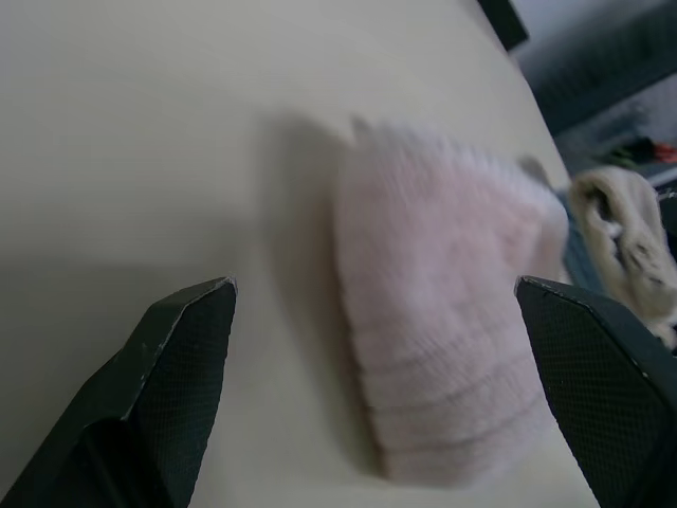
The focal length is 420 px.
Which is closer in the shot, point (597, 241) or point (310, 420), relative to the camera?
point (310, 420)

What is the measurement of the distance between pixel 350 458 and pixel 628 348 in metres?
0.079

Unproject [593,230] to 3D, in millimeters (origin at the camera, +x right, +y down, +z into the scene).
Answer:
(243, -24, 394)

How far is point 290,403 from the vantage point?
108 mm

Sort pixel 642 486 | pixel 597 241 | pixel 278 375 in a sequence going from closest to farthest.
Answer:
pixel 642 486, pixel 278 375, pixel 597 241

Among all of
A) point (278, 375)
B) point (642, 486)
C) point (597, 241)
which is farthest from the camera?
point (597, 241)

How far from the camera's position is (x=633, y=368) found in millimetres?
62

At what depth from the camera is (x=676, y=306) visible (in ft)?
1.207

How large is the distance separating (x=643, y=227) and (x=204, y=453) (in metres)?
0.457

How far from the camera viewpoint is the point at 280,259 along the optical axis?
0.122 m

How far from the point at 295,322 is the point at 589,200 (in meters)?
0.388

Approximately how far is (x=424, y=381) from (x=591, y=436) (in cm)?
5.3

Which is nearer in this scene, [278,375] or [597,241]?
[278,375]

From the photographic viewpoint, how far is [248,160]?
5.00 inches

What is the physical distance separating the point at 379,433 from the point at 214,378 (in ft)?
0.203

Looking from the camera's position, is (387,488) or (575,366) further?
(387,488)

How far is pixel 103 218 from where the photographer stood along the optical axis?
8.9cm

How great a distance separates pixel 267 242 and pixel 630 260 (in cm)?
39.5

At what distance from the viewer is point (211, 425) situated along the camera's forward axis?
0.083 metres

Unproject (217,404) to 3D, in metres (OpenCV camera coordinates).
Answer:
(-0.025, 0.031, 0.087)

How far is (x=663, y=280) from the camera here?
376 millimetres

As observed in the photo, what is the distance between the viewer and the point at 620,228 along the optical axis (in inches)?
15.28

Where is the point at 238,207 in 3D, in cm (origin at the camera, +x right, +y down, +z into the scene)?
(-2.8, -1.3, 11.8)
